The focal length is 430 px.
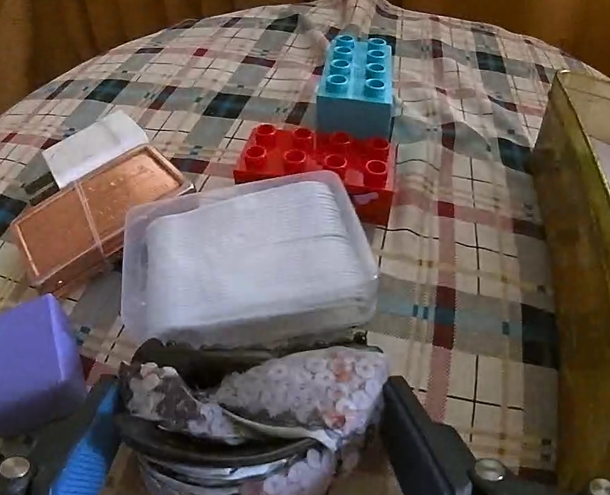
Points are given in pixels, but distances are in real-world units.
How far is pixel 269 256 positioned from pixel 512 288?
3.70 inches

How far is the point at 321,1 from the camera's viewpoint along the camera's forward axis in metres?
0.317

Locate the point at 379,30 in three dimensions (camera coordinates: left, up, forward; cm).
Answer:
(-5.9, 16.1, 28.5)

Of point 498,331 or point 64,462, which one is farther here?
point 498,331

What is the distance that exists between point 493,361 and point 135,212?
0.452 feet

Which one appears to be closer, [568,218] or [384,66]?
[568,218]

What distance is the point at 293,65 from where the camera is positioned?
0.254 metres

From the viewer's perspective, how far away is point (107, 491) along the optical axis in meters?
0.100

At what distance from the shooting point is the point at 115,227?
0.148 m

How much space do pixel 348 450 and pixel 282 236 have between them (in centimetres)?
6.9

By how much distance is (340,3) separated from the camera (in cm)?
30.1

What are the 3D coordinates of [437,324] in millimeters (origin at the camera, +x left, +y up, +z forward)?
(-46, -26, 140)

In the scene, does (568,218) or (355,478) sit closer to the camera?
(355,478)

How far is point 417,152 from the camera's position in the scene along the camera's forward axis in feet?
0.644

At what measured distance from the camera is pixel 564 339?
12.9 centimetres

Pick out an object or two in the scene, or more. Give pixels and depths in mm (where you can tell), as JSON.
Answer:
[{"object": "purple cube", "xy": [22, 360], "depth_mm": 107}, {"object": "clear box", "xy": [244, 257]}, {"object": "sequined pouch", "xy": [251, 417], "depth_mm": 89}, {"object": "gold metal tray", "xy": [591, 265], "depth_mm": 116}]

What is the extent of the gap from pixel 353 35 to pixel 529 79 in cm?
12.8

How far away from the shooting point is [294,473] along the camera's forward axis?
82mm
